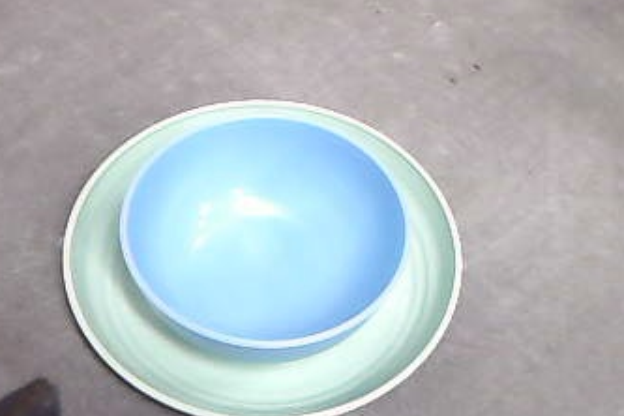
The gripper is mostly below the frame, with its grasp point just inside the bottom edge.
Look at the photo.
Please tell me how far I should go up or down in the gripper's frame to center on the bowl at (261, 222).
Down 4.3 inches
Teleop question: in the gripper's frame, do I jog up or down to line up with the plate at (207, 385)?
Down
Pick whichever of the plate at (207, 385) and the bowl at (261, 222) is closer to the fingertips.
The plate
